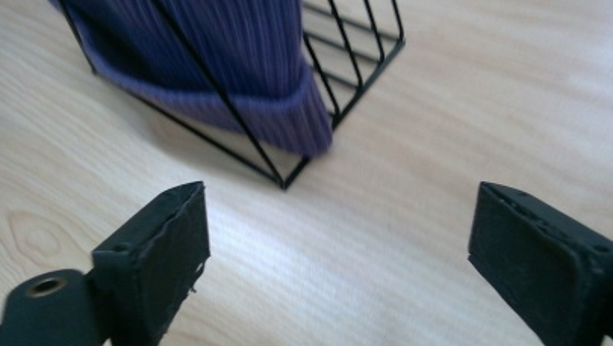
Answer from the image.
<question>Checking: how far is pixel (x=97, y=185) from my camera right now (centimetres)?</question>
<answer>20.8 centimetres</answer>
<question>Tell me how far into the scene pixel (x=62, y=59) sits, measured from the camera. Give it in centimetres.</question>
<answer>27.3 centimetres</answer>
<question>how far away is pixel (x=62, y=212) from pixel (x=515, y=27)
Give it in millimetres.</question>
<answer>352 millimetres</answer>
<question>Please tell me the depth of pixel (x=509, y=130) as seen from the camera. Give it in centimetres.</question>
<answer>21.2 centimetres</answer>
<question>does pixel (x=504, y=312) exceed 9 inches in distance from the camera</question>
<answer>nope</answer>
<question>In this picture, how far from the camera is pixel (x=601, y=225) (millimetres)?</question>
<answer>177 millimetres</answer>
